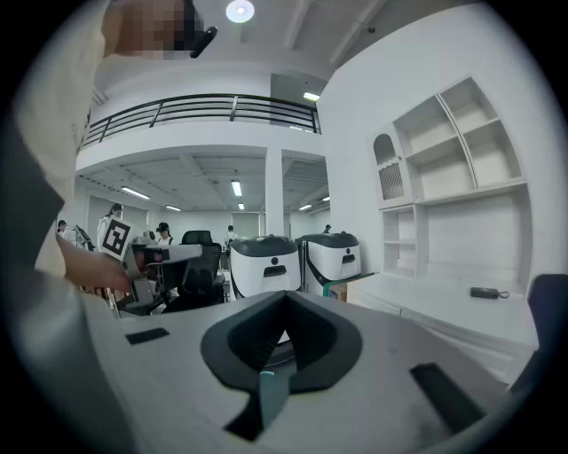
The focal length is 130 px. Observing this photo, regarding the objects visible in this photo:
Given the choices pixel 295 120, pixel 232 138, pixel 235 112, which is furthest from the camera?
pixel 295 120

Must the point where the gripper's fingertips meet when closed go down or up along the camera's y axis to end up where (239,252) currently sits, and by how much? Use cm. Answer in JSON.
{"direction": "down", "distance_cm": 16.4}

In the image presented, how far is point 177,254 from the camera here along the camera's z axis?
202 millimetres

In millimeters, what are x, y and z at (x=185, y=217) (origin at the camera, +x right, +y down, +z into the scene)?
(-4174, -213, 4798)

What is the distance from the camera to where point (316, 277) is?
118.9cm

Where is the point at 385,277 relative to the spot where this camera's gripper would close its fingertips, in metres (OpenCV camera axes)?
(0.738, 0.345, 0.699)

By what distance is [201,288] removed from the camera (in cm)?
119.3

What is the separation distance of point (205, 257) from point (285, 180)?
118.95 inches

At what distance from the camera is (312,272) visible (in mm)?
1232

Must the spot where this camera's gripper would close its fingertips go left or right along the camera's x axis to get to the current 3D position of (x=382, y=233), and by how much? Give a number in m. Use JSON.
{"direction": "right", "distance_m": 0.788}

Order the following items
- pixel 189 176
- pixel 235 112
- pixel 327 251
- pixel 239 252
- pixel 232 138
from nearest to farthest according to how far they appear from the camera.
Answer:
pixel 239 252, pixel 327 251, pixel 232 138, pixel 235 112, pixel 189 176

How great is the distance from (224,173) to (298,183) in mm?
2138

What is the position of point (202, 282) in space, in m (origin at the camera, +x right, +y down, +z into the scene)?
(-0.875, 0.631, 1.215)

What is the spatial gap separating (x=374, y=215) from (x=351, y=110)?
1.458m

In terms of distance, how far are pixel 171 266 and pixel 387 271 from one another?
129.5 centimetres

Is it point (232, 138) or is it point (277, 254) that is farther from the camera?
point (232, 138)

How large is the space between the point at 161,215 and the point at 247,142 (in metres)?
5.468

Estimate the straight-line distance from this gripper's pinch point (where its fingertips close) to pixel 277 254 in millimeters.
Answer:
857

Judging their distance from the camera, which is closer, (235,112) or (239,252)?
(239,252)

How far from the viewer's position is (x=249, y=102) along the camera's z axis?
2.044 m

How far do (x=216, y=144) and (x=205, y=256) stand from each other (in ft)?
5.050

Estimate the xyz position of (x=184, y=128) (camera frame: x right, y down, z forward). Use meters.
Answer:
(-1.541, -1.442, 1.485)

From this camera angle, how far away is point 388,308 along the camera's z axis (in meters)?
0.512

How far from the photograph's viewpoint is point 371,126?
1.152m

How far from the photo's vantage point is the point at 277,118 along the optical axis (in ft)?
7.186

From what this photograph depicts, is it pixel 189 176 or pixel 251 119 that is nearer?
pixel 251 119

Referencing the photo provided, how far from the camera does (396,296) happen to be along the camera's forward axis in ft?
1.733
